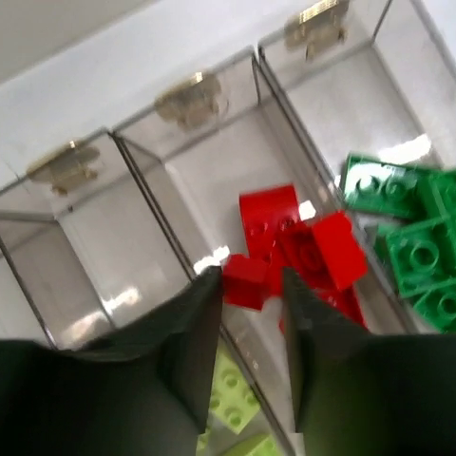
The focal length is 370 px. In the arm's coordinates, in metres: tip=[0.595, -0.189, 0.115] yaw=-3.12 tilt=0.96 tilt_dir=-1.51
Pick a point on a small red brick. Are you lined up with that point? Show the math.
Small red brick: pixel (243, 283)
Spot straight below the gripper: (250, 273)
Gap right in the picture ≈ -0.003 m
Gap up in the picture ≈ -0.004 m
Picture right, in the arm's axes = (cos(yaw), sin(yaw)) = (cos(-3.12), sin(-3.12)) = (-1.000, -0.022)
Picture up, in the arm's axes = (-sin(yaw), cos(yaw)) = (0.022, -1.000)
Move = gap right × picture right + gap up × picture up = -0.003 × (-1.000, -0.022) + (-0.004) × (0.022, -1.000) = (0.003, 0.004) m
Goal = tip + move = (0.595, -0.189) + (0.003, 0.004) = (0.598, -0.185) m
Distance to move = √(0.003² + 0.004²) = 0.005 m
Lined up (within 0.02 m)? 0.005 < 0.02, so yes
